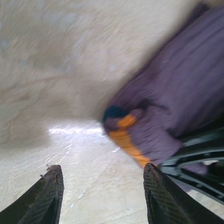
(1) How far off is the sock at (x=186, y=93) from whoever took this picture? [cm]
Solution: around 13.6 cm
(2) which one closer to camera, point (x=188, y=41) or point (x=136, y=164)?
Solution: point (x=188, y=41)
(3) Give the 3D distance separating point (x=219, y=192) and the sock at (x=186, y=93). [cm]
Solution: around 7.5 cm
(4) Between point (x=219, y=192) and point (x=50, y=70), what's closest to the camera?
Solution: point (x=50, y=70)
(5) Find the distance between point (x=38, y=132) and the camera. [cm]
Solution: around 10.7 cm
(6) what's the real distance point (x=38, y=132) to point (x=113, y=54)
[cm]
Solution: around 6.5 cm
